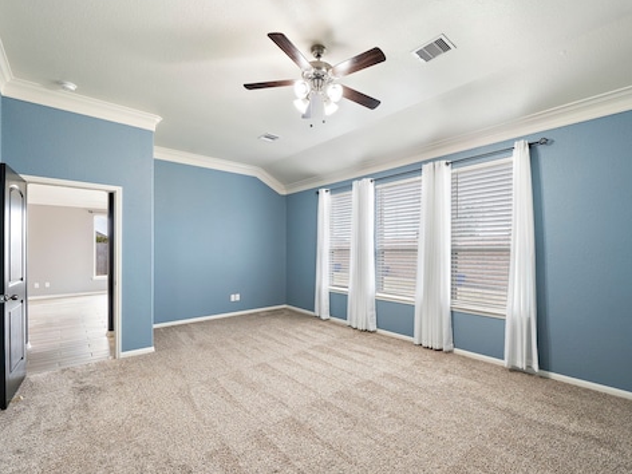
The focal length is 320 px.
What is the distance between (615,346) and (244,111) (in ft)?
14.2

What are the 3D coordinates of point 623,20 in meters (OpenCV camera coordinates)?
(2.00, -1.40, 2.01)

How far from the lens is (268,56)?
2666 millimetres

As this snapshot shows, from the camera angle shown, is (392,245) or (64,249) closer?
(392,245)

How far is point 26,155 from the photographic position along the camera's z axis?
11.1ft

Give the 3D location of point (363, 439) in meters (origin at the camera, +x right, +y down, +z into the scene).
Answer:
(0.33, 1.37, 2.07)

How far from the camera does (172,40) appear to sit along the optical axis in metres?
2.55

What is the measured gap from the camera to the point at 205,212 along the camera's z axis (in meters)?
5.61

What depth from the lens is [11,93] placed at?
3309 millimetres

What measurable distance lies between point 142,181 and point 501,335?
457cm

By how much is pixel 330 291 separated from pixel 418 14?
4306 mm

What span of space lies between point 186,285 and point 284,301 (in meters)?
2.06

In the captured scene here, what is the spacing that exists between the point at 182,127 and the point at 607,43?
4328 mm

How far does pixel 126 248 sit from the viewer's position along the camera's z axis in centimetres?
393

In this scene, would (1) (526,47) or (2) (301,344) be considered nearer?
(1) (526,47)

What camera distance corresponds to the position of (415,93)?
10.2 feet

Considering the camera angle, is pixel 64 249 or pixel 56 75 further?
pixel 64 249

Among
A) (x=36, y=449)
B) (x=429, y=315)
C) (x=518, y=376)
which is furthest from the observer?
(x=429, y=315)

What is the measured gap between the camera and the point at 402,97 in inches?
126

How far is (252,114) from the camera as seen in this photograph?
3798 millimetres

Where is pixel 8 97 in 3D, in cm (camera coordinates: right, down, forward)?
(-297, -135, 331)

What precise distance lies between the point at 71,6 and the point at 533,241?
421cm

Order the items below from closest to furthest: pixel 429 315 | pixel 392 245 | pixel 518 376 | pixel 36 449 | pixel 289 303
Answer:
pixel 36 449, pixel 518 376, pixel 429 315, pixel 392 245, pixel 289 303
